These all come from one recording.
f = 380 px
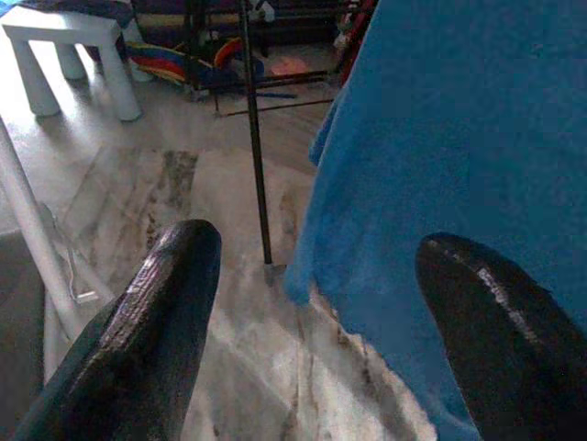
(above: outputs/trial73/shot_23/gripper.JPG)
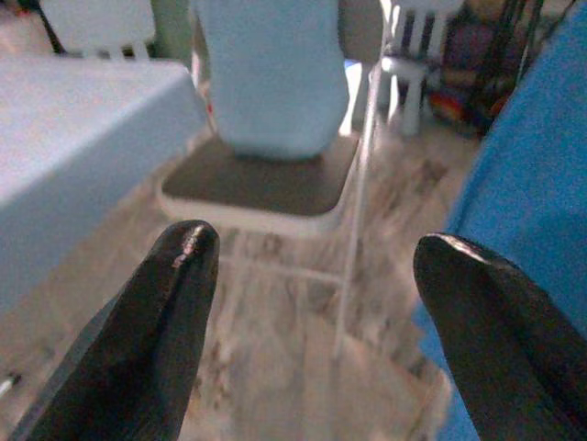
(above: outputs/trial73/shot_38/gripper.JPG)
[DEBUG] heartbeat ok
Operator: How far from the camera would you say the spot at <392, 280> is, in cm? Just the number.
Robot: 104.4
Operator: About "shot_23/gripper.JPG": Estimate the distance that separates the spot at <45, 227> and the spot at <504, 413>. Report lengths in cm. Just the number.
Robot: 42.9
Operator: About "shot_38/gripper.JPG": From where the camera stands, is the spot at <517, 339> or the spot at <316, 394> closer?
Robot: spot at <517, 339>
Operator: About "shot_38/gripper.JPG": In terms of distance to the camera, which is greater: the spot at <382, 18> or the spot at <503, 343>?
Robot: spot at <382, 18>
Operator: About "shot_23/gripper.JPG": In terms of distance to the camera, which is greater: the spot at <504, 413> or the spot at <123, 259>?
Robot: spot at <123, 259>
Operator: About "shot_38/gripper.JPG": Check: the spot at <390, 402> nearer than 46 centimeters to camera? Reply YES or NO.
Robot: NO
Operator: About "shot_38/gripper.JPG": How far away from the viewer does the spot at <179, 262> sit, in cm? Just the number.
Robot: 7.6
